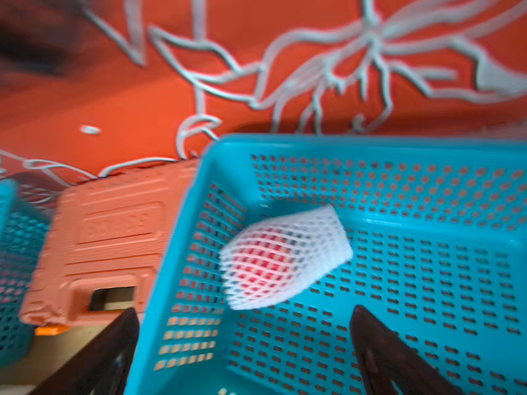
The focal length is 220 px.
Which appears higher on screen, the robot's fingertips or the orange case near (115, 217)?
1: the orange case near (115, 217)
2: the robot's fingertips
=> 1
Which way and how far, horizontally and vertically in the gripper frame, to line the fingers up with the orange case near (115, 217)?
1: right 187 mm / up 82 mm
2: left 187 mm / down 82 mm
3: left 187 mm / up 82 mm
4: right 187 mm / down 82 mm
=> 2
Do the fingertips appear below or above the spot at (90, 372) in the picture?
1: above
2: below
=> 1
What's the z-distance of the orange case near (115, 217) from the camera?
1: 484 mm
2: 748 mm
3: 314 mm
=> 3
